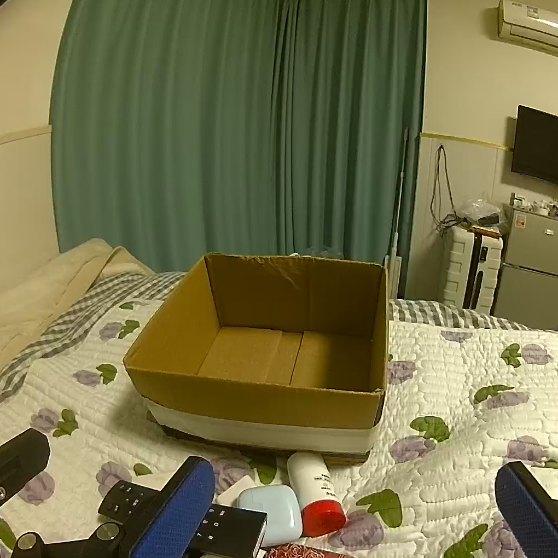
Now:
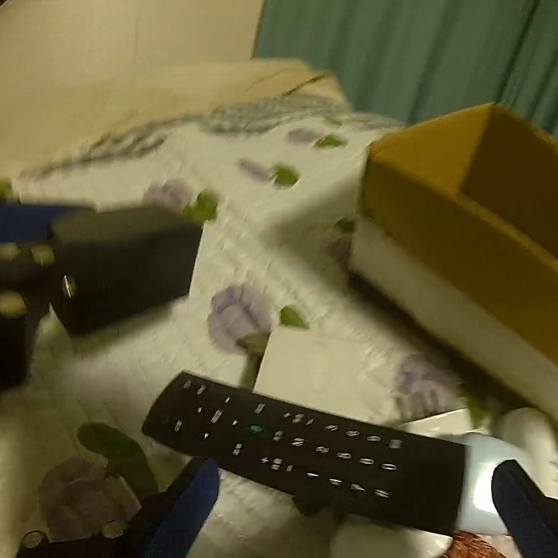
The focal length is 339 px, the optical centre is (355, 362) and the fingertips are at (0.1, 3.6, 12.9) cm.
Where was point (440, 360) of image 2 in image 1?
[233, 453]
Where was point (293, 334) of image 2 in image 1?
[144, 478]
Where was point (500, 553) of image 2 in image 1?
[309, 547]
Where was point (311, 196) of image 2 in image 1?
[127, 381]
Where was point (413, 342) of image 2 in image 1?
[214, 450]
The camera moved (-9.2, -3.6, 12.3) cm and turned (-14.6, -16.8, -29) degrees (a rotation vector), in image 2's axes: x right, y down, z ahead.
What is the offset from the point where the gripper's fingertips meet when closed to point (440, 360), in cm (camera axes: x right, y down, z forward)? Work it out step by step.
Same point in image 1: (233, 453)
Lens distortion: too large to triangulate
Estimated depth ≈ 21.6 cm
Right of the camera = (x - centre x) * depth / focal length = (440 - 355) * 21.6 / 339 = 5.4 cm
Down from the camera = (y - centre y) * depth / focal length = (360 - 362) * 21.6 / 339 = -0.1 cm
Offset = (right, down, depth) - fingertips = (5.4, -0.1, 21.6) - (0.1, 3.6, 12.9) = (5.3, -3.7, 8.7) cm
Between the fingers? no
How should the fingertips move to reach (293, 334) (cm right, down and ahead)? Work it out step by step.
Same point in image 1: (144, 478)
Lens distortion: too large to triangulate
Estimated depth ≈ 17.8 cm
Right of the camera = (x - centre x) * depth / focal length = (293 - 355) * 17.8 / 339 = -3.3 cm
Down from the camera = (y - centre y) * depth / focal length = (334 - 362) * 17.8 / 339 = -1.5 cm
Offset = (right, down, depth) - fingertips = (-3.3, -1.5, 17.8) - (0.1, 3.6, 12.9) = (-3.4, -5.1, 4.9) cm
Between the fingers? no
